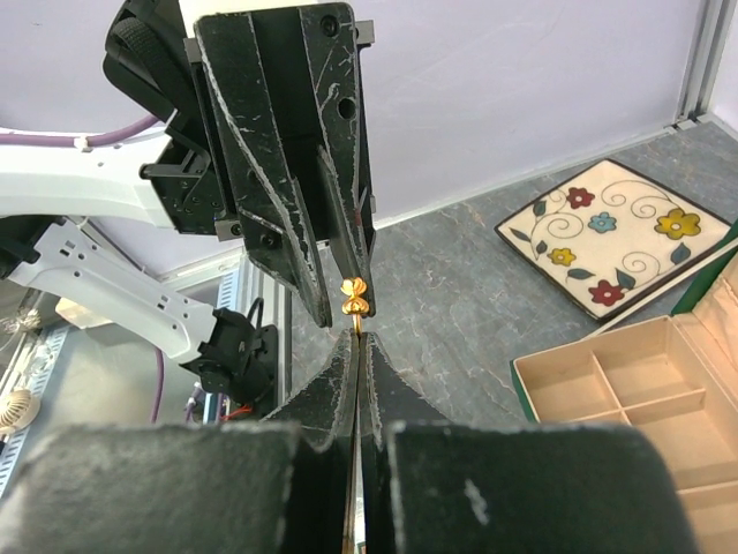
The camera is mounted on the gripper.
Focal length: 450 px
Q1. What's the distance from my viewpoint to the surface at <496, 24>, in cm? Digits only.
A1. 61.8

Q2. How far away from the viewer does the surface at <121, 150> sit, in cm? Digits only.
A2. 32.4

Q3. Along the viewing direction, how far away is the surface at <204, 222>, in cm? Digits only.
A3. 32.2

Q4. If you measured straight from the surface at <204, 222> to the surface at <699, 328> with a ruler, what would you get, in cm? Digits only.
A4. 47.4

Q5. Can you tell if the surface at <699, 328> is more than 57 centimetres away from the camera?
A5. no

